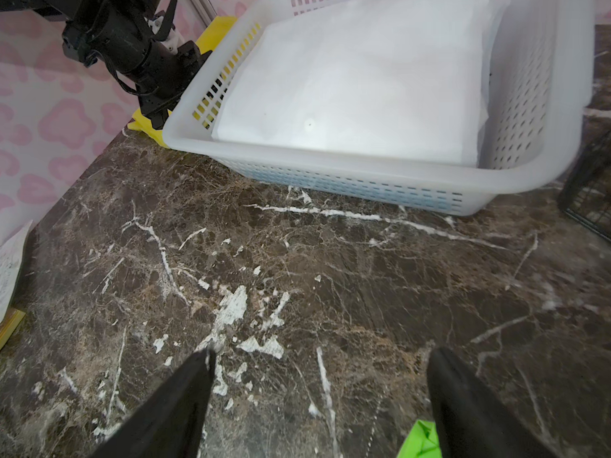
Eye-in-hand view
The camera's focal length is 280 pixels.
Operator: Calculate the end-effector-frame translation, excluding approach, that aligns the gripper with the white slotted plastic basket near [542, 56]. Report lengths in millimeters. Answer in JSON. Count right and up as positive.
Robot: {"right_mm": 163, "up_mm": 88}
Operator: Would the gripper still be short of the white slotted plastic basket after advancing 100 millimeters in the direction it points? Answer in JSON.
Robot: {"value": true}
